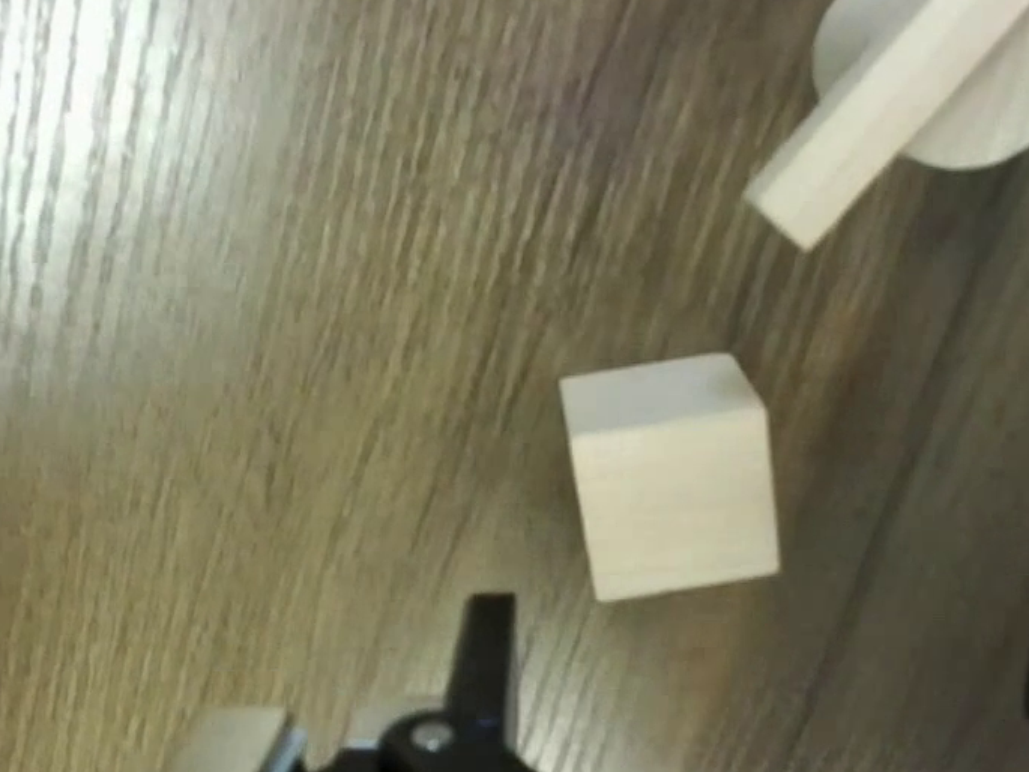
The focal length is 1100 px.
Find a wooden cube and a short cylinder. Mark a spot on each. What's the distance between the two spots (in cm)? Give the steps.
Wooden cube: at (678, 493), depth ≈ 16.9 cm
Short cylinder: at (1002, 104), depth ≈ 14.5 cm
Difference across the image ≈ 6.5 cm
Depth difference = 16.9 - 14.5 = 2.4 cm
Straight-line distance = sqrt(difference across the image^2 + depth difference^2) = sqrt(6.5^2 + 2.4^2) = 6.9 cm
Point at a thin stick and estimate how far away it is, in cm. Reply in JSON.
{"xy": [903, 104], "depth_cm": 13.7}
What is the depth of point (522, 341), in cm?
19.1
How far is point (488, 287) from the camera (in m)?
0.187
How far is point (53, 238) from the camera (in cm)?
17.8
